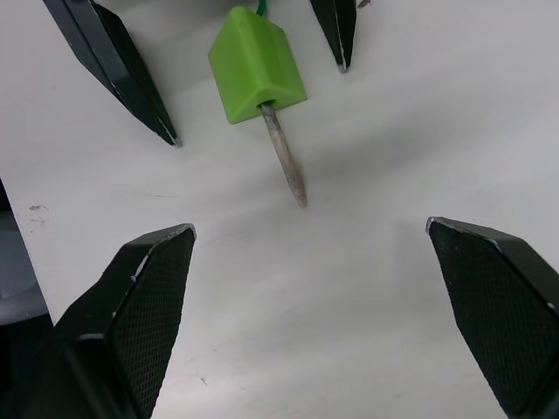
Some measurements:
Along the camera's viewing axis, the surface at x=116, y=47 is 107 millimeters out.
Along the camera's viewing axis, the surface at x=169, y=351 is 81 millimeters out.
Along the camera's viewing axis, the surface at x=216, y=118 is 132 millimeters out.
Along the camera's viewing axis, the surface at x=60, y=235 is 136 millimeters out.
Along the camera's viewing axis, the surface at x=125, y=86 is 112 millimeters out.
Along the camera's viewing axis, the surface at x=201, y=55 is 132 millimeters out.
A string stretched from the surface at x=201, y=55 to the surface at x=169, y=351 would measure 106 millimeters.
